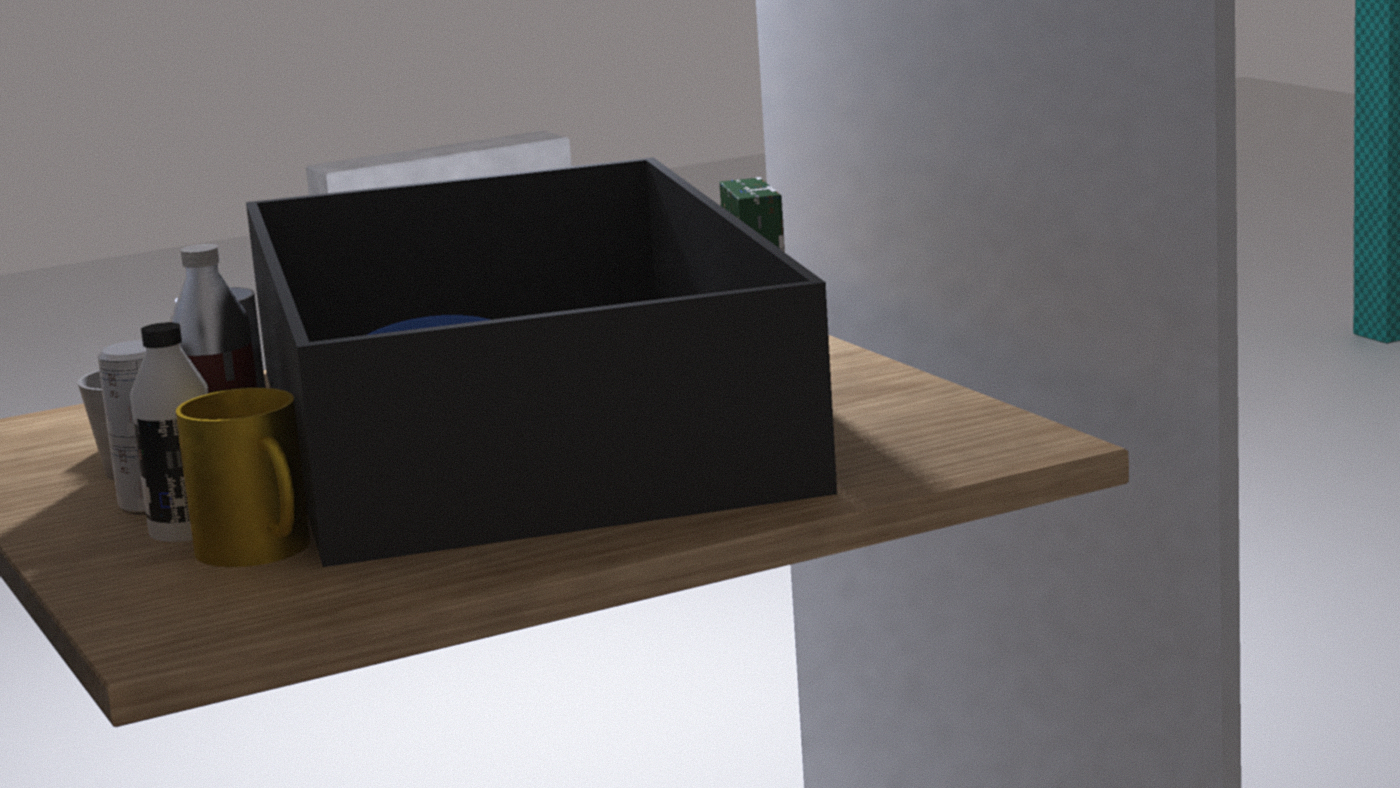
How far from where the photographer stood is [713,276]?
7.196 feet

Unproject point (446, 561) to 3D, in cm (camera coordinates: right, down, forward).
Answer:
(-18.8, 12.4, 182.2)

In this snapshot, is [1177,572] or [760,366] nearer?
[760,366]

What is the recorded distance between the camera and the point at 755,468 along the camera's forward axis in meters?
1.890

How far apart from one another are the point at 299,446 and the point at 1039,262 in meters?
0.687

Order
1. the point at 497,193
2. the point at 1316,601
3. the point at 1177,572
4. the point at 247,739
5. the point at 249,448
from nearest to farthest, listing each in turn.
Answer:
the point at 249,448 → the point at 1177,572 → the point at 497,193 → the point at 247,739 → the point at 1316,601

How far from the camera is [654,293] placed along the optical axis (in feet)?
8.052

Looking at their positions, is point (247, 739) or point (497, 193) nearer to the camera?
point (497, 193)

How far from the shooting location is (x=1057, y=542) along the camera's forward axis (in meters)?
2.247

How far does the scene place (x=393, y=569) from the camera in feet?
5.946

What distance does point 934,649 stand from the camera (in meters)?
2.488

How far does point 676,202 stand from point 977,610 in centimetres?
49.7

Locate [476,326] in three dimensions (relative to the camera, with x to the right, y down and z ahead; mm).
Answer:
(-165, -50, 1809)

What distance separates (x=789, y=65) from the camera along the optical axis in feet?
8.322

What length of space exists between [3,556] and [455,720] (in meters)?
1.484

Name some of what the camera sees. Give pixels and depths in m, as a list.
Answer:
- bottle (159,428): 1.885 m

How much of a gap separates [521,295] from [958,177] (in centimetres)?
45.1

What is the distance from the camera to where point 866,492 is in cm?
191.1
